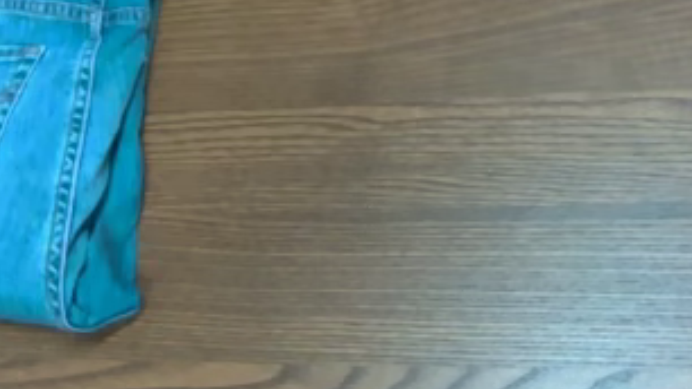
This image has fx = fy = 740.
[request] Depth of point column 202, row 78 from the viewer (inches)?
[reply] ~19.4 in.
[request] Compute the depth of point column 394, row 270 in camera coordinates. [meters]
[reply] ~0.422 m.
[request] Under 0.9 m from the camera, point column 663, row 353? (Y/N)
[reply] Y.
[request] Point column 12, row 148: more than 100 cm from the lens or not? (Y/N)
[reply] N.
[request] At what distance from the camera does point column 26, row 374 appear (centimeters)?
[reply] ~43.3 cm.
